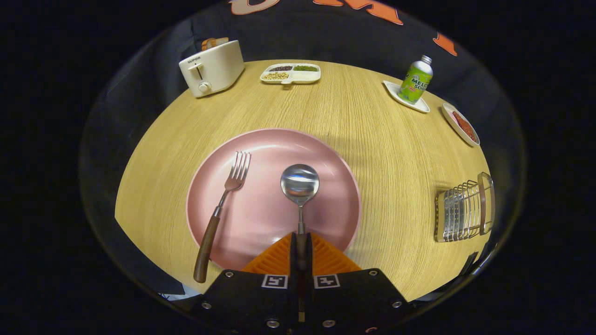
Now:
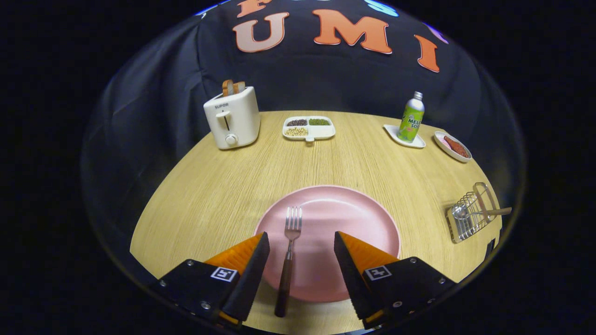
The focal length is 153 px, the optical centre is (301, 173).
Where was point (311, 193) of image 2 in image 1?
[266, 137]
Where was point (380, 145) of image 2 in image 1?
[372, 98]
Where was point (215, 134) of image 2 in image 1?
[190, 84]
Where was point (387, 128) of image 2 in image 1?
[387, 84]
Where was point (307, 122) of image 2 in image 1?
[292, 68]
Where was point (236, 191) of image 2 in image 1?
[196, 138]
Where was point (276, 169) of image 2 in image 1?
[241, 112]
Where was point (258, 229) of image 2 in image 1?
[197, 175]
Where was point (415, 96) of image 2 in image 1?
[423, 59]
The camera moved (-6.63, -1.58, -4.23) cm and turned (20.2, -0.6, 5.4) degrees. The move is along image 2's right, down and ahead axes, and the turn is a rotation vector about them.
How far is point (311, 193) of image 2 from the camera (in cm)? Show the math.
Match in image 1: (266, 137)
Lens distortion: too large to triangulate
Estimated depth ≈ 25.2 cm
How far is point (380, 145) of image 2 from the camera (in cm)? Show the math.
Match in image 1: (372, 98)
Lens distortion: too large to triangulate
Estimated depth ≈ 38.1 cm
